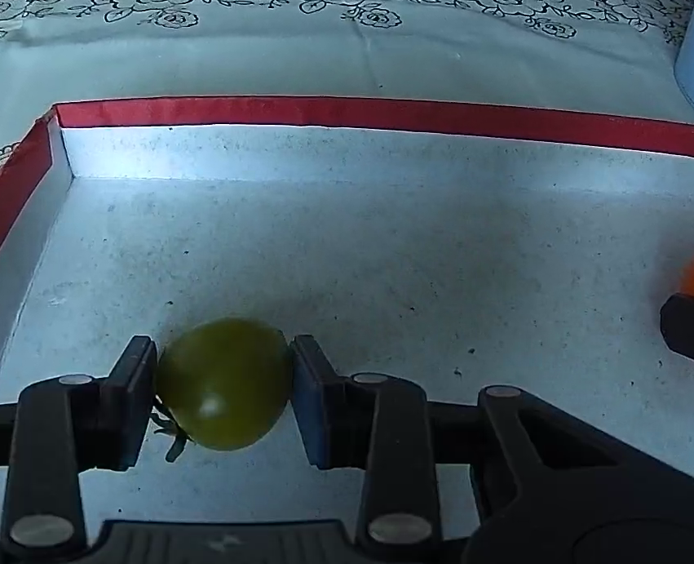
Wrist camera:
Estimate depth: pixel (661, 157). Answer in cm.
roughly 23.4 centimetres
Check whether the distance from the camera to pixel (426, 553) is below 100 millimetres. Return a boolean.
true
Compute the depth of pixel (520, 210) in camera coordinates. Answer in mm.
roughly 230 millimetres
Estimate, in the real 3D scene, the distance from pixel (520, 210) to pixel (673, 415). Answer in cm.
roughly 9.8 centimetres
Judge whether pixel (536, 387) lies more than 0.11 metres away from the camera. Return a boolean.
true
